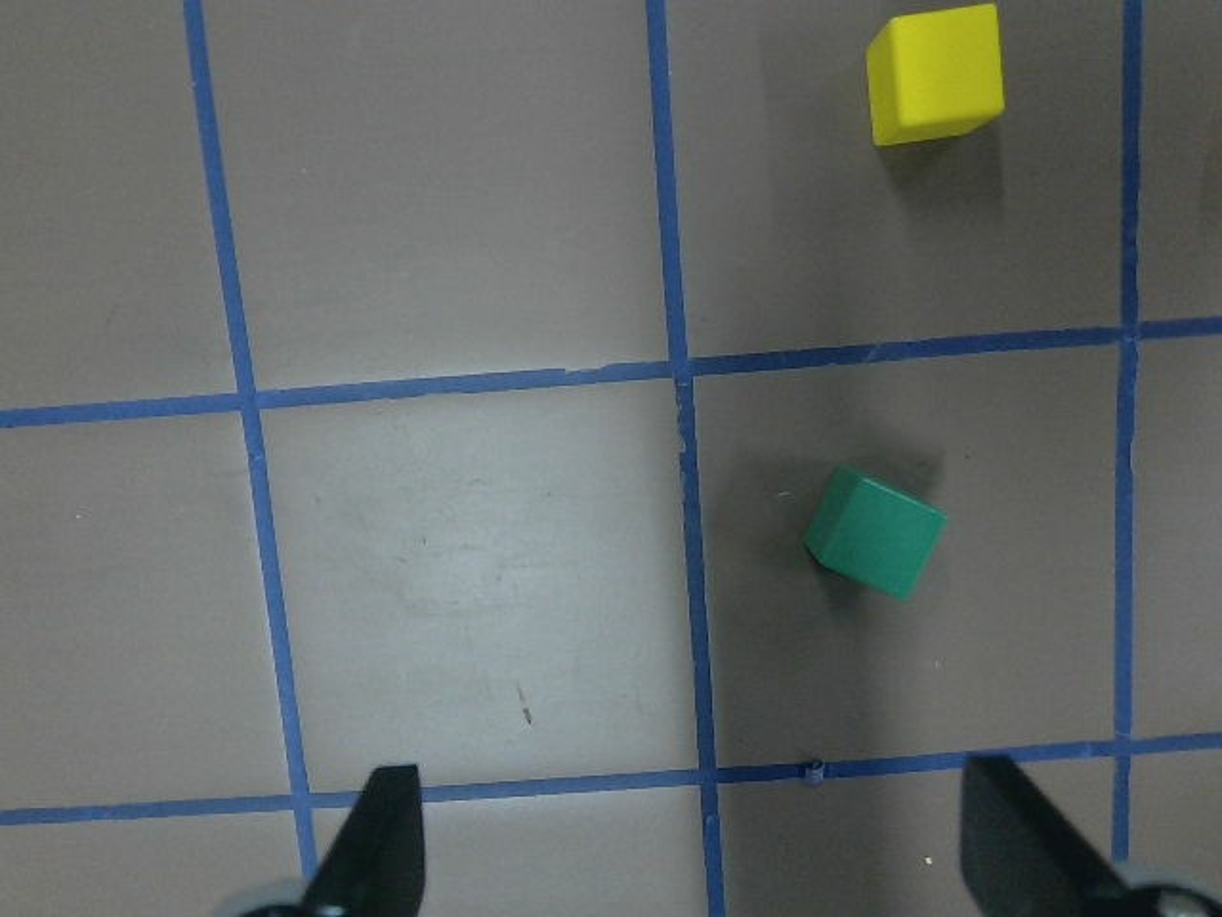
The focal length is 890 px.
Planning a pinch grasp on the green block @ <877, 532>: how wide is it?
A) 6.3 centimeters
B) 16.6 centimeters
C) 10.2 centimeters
A)
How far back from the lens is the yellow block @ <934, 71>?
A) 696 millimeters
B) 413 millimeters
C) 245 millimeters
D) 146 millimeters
B)
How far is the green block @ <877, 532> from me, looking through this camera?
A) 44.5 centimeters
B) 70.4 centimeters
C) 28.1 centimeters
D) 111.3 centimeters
A)
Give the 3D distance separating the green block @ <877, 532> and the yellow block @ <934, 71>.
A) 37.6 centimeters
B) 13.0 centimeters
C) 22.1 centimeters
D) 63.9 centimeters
C)
